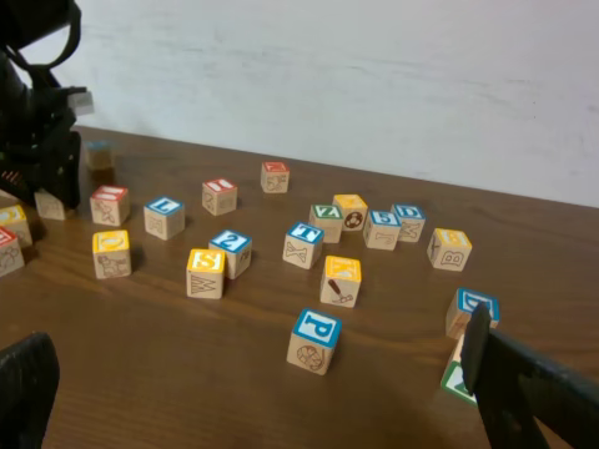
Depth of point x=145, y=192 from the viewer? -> roughly 47.7 centimetres
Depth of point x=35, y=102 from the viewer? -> roughly 35.0 centimetres
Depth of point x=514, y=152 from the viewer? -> roughly 58.5 centimetres
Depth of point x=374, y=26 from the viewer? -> roughly 52.3 centimetres
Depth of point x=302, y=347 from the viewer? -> roughly 29.0 centimetres
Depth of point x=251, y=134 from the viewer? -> roughly 61.0 centimetres
